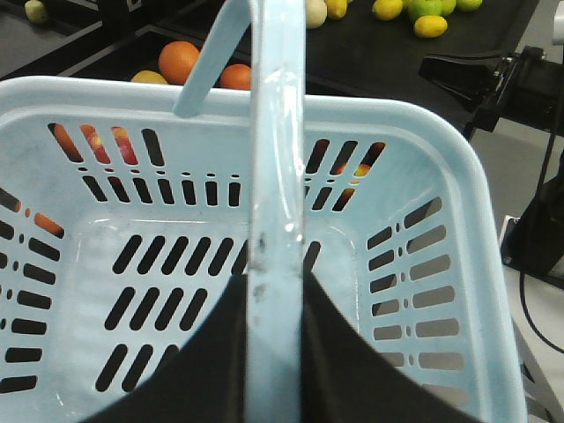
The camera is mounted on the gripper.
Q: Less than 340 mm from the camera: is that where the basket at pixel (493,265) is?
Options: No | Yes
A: Yes
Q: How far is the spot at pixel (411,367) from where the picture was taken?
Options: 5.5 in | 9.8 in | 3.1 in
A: 9.8 in
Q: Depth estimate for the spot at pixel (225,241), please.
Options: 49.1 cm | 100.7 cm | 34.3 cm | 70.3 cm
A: 34.3 cm
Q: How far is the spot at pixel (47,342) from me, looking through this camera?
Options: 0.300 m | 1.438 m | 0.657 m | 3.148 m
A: 0.300 m
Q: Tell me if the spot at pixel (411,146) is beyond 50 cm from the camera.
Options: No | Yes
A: No
